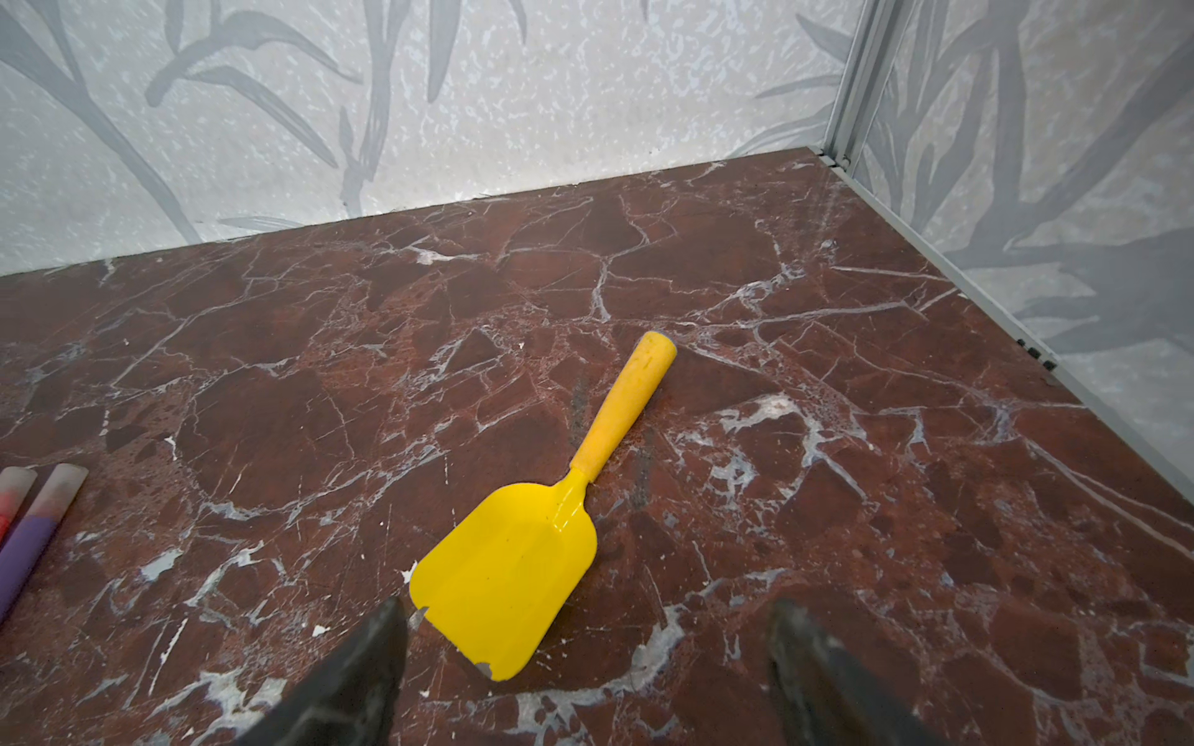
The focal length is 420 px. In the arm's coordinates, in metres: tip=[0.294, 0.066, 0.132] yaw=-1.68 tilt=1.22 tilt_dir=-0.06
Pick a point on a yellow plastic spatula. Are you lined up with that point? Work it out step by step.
Yellow plastic spatula: at (517, 567)
Spot straight below the gripper: (613, 701)
Offset right in the image ≈ -0.046 m
Offset up in the image ≈ 0.051 m
Image right, in the arm's axes = (cos(yaw), sin(yaw)) = (cos(-1.68), sin(-1.68)) = (-0.109, -0.994)
Image up, in the arm's axes = (-sin(yaw), cos(yaw)) = (0.994, -0.109)
Move = offset right × image right + offset up × image up = -0.046 × (-0.109, -0.994) + 0.051 × (0.994, -0.109) = (0.056, 0.040) m
New position = tip + move = (0.294, 0.066) + (0.056, 0.040) = (0.350, 0.106) m
Distance to move = √(0.056² + 0.040²) = 0.069 m
Lined up (within 0.02 m)? 0.069 ≥ 0.02, so no
